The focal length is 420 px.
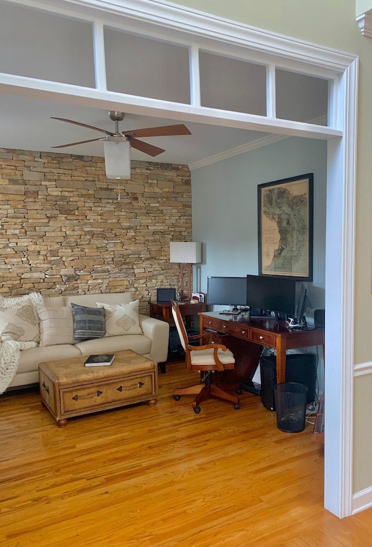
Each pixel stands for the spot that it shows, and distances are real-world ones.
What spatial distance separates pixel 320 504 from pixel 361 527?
26 cm

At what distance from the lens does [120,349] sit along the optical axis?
465cm

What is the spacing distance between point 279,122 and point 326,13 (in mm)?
642

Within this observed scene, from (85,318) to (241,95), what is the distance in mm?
2888

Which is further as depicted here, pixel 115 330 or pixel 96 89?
pixel 115 330

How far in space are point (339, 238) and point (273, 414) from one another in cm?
206

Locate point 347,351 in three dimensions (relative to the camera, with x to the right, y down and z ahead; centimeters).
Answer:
(89, 43, 231)

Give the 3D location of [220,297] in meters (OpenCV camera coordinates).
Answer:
(0.40, 0.28, 4.87)

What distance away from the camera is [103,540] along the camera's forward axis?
7.17ft

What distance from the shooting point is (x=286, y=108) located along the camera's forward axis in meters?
3.57

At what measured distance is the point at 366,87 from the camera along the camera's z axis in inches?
90.2

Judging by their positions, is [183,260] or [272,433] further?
[183,260]

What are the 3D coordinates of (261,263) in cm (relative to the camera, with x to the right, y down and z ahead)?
(84, -11, 464)

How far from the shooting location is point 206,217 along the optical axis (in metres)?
5.76

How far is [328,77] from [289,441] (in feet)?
8.37

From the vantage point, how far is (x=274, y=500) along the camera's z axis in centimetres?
251

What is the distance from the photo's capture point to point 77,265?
5324 millimetres

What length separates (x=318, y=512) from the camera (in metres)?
2.38

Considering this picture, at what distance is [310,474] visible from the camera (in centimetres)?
278

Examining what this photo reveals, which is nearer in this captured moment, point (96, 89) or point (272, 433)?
point (96, 89)

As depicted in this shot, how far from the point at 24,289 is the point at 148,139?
2.32 meters

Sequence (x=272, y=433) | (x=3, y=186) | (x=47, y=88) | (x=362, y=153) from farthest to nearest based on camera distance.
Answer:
(x=3, y=186) > (x=272, y=433) > (x=362, y=153) > (x=47, y=88)

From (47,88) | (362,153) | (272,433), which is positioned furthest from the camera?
(272,433)
